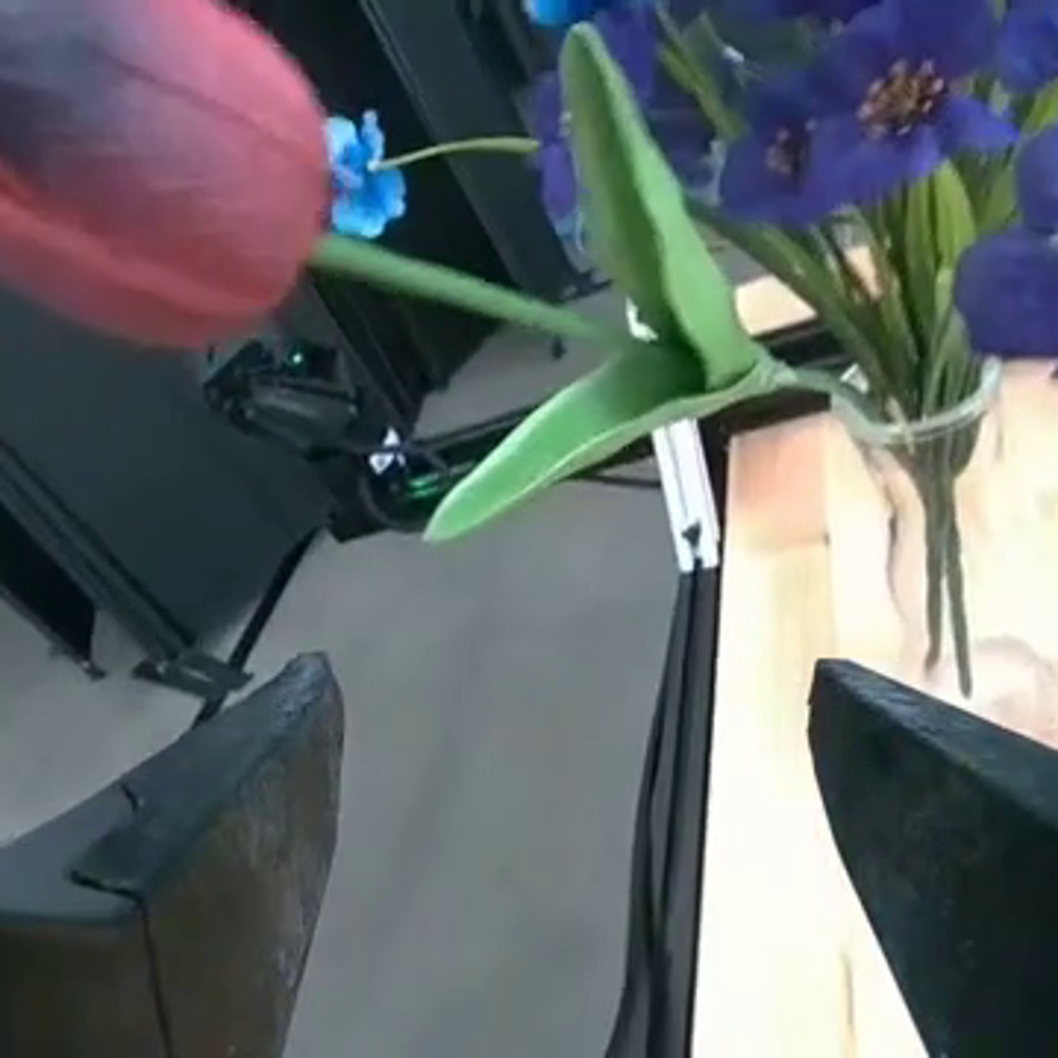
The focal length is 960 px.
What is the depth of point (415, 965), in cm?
137.2
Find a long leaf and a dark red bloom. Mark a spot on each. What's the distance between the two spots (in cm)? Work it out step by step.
Long leaf: at (639, 395), depth ≈ 19.0 cm
Dark red bloom: at (83, 133), depth ≈ 10.2 cm
Difference across the image ≈ 7.4 cm
Depth difference = 19.0 - 10.2 = 8.8 cm
Straight-line distance = √(difference across the image² + depth difference²) = √(7.4² + 8.8²) = 11.5 cm
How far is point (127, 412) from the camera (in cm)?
219.0
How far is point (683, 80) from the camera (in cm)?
19.7
